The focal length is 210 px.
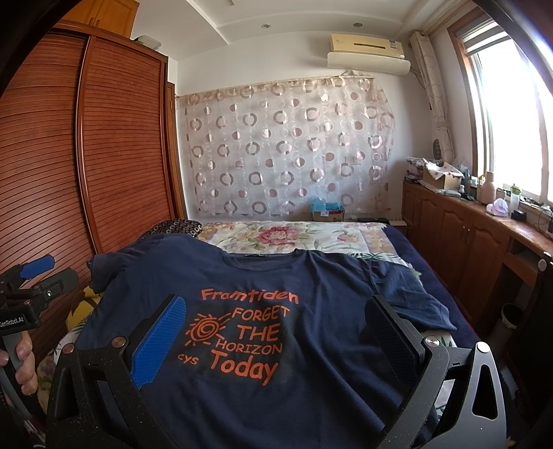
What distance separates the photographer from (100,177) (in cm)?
79.2

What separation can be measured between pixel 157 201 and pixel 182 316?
141.2cm

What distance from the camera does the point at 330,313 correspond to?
0.292 metres

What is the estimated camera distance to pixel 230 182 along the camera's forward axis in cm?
228.0

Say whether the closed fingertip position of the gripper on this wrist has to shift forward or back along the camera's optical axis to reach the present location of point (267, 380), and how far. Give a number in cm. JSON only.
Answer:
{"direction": "forward", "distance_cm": 7.5}

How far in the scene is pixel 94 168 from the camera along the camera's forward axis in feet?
2.426

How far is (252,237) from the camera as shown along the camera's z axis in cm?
136.1

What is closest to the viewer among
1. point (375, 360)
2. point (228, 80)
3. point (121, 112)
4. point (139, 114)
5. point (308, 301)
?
point (375, 360)

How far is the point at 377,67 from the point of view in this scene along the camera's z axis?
1.509 m

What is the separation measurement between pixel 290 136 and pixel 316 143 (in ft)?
0.873

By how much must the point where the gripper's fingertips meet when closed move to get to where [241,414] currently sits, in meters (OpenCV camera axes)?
(-0.035, 0.141, 0.032)

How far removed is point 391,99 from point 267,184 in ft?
5.431

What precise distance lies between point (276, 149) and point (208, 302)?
201.6 centimetres

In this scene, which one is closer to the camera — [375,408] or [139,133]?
[375,408]

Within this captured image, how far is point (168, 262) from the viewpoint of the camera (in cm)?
45.2

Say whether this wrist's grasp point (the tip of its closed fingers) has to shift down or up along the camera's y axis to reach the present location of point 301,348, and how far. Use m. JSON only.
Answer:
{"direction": "down", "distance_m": 0.098}

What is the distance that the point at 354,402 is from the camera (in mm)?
159

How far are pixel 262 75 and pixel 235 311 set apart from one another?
2372mm

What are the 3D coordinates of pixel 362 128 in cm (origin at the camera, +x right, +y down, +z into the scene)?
(87.7, -108.4, 184.1)

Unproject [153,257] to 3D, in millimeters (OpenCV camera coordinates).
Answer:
(-272, 45, 434)

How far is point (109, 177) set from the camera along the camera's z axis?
33.62 inches

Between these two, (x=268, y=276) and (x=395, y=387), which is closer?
(x=395, y=387)

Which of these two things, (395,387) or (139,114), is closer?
(395,387)

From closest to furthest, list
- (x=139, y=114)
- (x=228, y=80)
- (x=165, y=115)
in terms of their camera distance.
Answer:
(x=139, y=114) < (x=165, y=115) < (x=228, y=80)

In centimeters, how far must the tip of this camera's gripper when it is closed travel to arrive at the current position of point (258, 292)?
23.6

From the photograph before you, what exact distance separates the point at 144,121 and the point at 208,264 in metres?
1.199

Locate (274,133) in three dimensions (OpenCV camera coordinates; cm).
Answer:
(0.5, -105.8, 202.8)
